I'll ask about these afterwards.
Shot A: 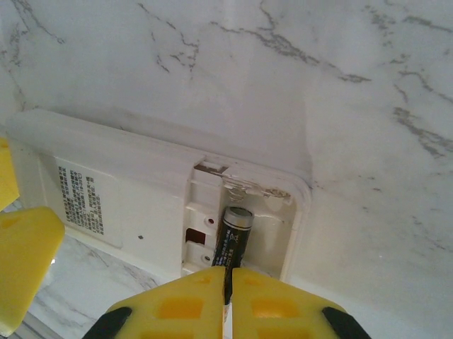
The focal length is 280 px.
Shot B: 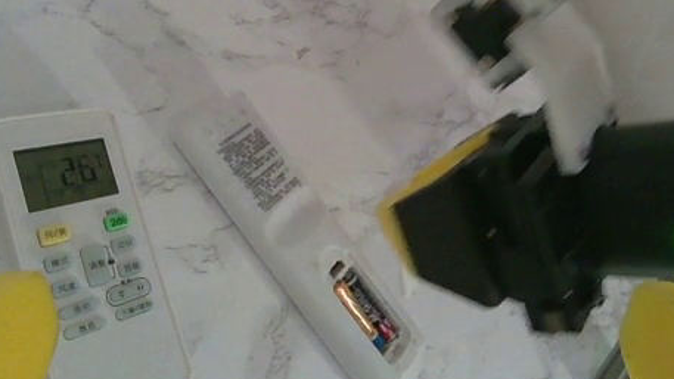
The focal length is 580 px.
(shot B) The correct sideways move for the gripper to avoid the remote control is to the right.
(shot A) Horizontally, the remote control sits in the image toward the left.
